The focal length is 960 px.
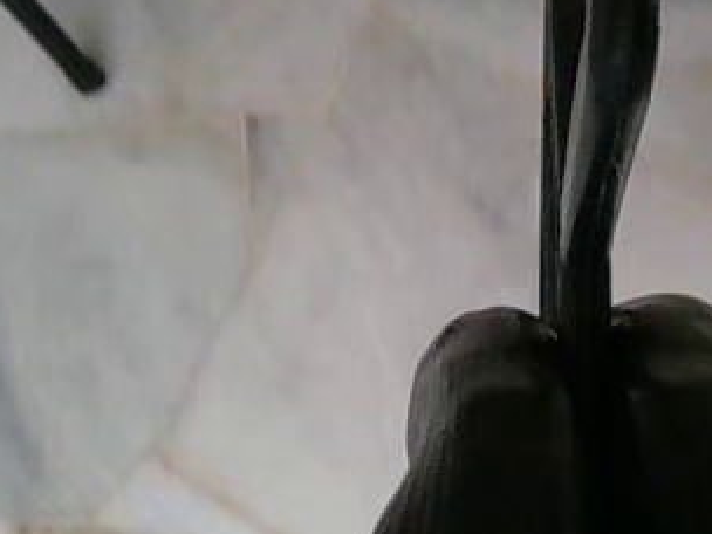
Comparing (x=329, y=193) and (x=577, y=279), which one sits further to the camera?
(x=329, y=193)

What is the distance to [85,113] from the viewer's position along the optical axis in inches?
29.98

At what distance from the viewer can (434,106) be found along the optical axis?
0.640 meters

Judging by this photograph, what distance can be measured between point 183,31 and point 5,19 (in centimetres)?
16.8

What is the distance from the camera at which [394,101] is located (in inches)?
25.70

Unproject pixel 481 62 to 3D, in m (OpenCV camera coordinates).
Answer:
(0.084, -0.135, 0.624)

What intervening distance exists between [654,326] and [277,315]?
0.630m

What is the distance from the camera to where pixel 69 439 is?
79.3 centimetres

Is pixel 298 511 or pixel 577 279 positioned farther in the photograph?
pixel 298 511

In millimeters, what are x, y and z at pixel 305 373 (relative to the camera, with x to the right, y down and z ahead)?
(-34, 77, 696)

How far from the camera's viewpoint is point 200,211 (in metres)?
0.723

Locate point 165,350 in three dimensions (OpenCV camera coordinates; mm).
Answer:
(-141, 63, 745)

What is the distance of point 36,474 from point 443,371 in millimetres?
791

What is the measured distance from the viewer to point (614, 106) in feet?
0.237

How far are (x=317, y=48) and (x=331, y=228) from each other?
126 millimetres

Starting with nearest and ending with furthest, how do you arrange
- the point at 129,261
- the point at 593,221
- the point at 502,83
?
the point at 593,221 → the point at 502,83 → the point at 129,261

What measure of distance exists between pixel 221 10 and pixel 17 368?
0.334m

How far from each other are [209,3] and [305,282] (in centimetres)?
21.2

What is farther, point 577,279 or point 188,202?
point 188,202

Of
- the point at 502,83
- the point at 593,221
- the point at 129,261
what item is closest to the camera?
the point at 593,221

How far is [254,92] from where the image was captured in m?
0.697

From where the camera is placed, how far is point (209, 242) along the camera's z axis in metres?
0.721

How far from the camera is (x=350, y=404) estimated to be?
0.683m
